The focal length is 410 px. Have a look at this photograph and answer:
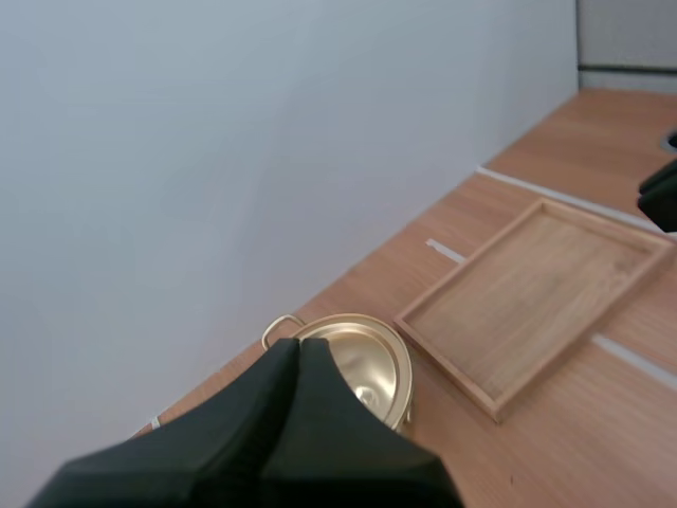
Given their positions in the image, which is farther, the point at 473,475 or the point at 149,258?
the point at 149,258

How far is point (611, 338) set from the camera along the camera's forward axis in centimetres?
39.6

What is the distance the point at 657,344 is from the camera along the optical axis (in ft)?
1.235

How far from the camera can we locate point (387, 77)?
20.23 inches

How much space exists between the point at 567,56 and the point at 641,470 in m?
0.619

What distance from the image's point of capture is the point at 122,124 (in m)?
0.386

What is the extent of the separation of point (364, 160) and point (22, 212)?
376mm

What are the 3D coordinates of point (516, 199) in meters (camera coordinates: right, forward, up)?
(0.244, 0.586, 0.077)

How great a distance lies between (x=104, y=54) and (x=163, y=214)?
0.520 feet

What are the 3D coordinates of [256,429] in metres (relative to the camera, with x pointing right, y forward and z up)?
(-0.015, 0.071, -0.030)

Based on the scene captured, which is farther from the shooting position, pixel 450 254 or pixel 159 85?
pixel 450 254

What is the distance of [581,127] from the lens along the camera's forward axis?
643 millimetres

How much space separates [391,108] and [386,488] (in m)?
0.539

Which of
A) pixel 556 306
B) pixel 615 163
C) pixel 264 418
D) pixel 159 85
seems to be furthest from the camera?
pixel 615 163

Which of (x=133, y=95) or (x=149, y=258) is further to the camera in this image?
(x=149, y=258)

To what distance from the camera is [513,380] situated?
39.7 centimetres

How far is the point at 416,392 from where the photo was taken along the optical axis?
0.436 m

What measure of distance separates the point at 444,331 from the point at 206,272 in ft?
0.951

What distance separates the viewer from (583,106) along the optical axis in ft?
2.228

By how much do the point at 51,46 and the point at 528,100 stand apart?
0.636m

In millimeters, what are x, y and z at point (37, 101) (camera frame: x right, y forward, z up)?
(-262, 346, 129)

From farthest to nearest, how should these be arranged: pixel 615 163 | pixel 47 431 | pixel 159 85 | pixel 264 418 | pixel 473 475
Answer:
pixel 615 163, pixel 47 431, pixel 159 85, pixel 473 475, pixel 264 418

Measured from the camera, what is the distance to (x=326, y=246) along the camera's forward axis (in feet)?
1.893
